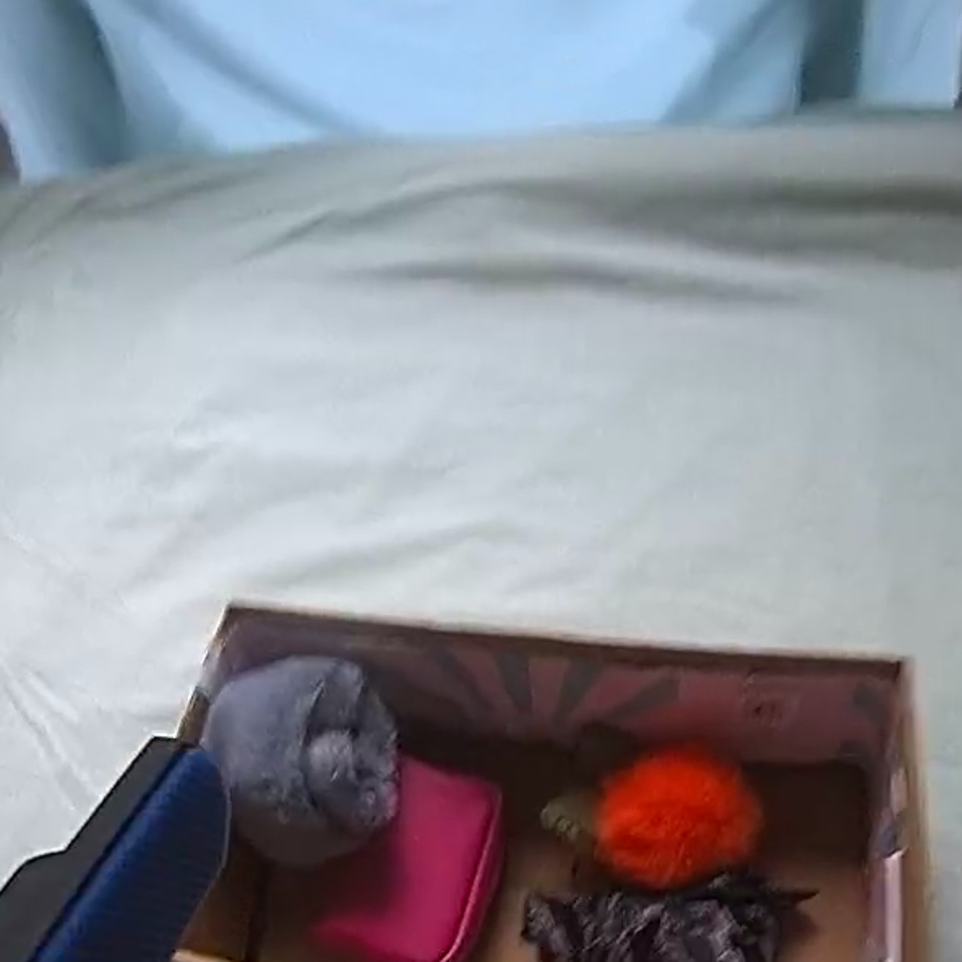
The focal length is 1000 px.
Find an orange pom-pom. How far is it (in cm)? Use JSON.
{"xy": [675, 816], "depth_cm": 40.9}
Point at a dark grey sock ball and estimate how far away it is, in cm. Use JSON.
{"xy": [305, 742], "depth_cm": 39.8}
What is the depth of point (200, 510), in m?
0.614
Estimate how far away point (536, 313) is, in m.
0.705
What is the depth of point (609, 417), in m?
0.641
